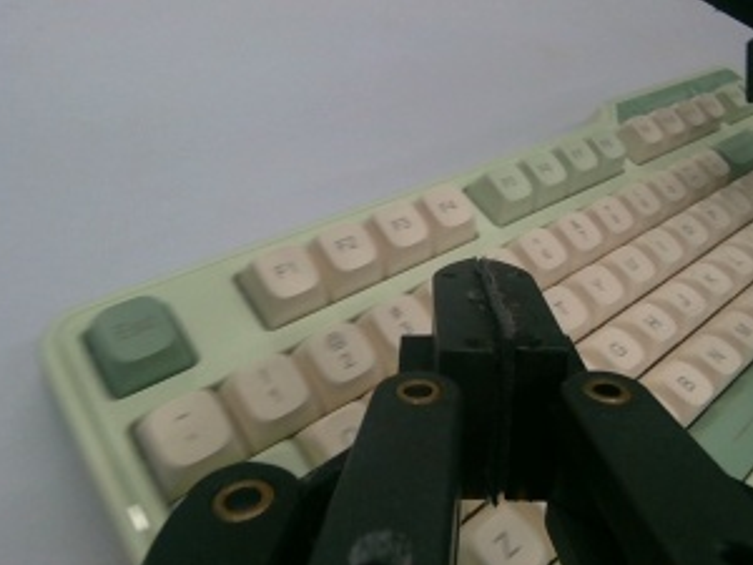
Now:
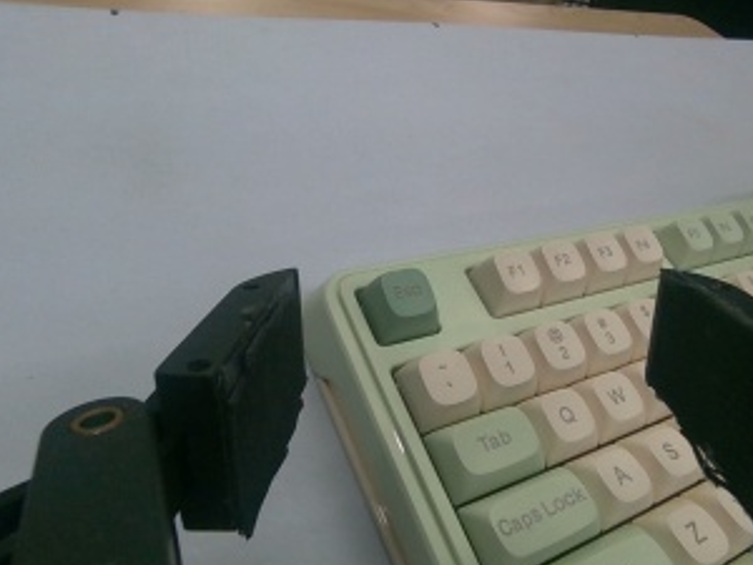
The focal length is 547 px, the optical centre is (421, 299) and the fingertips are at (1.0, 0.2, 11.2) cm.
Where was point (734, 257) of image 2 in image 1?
[557, 200]
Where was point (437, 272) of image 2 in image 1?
[187, 290]
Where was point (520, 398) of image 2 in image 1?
[299, 425]
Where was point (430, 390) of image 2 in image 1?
[166, 451]
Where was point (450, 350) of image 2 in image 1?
[196, 390]
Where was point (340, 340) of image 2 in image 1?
[61, 404]
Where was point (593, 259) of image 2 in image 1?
[385, 237]
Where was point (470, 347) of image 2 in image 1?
[226, 380]
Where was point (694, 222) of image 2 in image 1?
[508, 169]
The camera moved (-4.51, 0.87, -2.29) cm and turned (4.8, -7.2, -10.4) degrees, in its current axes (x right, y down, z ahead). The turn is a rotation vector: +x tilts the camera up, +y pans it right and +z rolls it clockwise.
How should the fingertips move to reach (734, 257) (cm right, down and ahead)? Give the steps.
In image 1: (557, 200)
Lens distortion: small
Corrected for the turn = (557, 200) rotated by (-4.8, 7.2, 10.4) degrees = (643, 277)
Shift in x = 643 - 734 = -91 px
Pixels from centre = 643 - 421 = 222 px
Depth = (focal length * move right - pixels from centre * move ahead) / shift = (547 * (-4.51) - 222 * (-2.29)) / (-91) = (-2466.97 - (-508.38)) / (-91) = -1958.59 / (-91) = 21.5 cm
Right of the camera = (x - centre x) * depth / focal length = (734 - 421) * 21.5 / 547 = 12.3 cm
Down from the camera = (y - centre y) * depth / focal length = (257 - 299) * 21.5 / 547 = -1.7 cm
From the fingertips = (right, down, depth) - fingertips = (12.3, -1.7, 21.5) - (1.0, 0.2, 11.2) = (11.3, -1.9, 10.3) cm
If I closed now, would that point be between the fingertips? no
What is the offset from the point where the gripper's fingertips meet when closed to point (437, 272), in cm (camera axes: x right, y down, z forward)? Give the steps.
In image 1: (187, 290)
Lens distortion: small
Corrected for the turn = (187, 290) rotated by (-4.8, 7.2, 10.4) degrees = (266, 301)
Shift in x = 266 - 437 = -171 px
Pixels from centre = 266 - 421 = -155 px
Depth = (focal length * move right - pixels from centre * move ahead) / shift = (547 * (-4.51) - (-155) * (-2.29)) / (-171) = (-2466.97 - 354.95) / (-171) = -2821.92 / (-171) = 16.5 cm
Right of the camera = (x - centre x) * depth / focal length = (437 - 421) * 16.5 / 547 = 0.5 cm
Down from the camera = (y - centre y) * depth / focal length = (272 - 299) * 16.5 / 547 = -0.8 cm
From the fingertips = (right, down, depth) - fingertips = (0.5, -0.8, 16.5) - (1.0, 0.2, 11.2) = (-0.5, -1.0, 5.3) cm
If I closed now, would that point be between the fingertips? no
